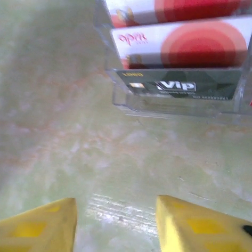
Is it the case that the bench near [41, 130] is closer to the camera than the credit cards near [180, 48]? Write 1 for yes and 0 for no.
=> 0
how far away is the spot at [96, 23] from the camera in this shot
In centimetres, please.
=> 22.6 centimetres
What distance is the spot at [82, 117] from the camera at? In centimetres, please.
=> 23.3 centimetres
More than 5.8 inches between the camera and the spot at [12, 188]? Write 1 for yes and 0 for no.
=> 1
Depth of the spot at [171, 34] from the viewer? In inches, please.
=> 5.3 inches
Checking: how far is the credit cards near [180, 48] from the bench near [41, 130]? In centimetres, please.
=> 19.0 centimetres
